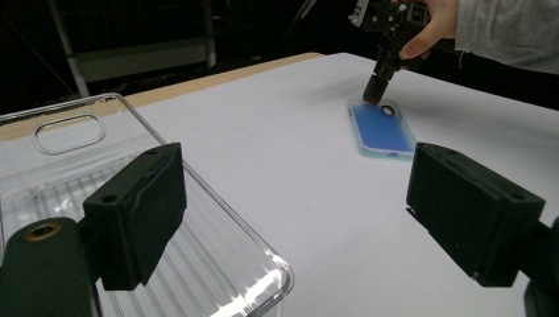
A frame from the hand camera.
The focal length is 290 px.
Measured from the camera, the point at (135,230) is 2.7 inches away.
Seen from the camera, the point at (106,193) lies at a depth of 2.7 inches.
The distance between the lens and the point at (529,246) is 2.6 inches.
Given the point at (40,122) and the point at (249,144), the farther one from the lens is the point at (249,144).
Relative to the camera, the point at (525,134) sits at a depth of 15.8 inches.
The z-distance from the camera to the point at (516,141) is 15.0 inches.
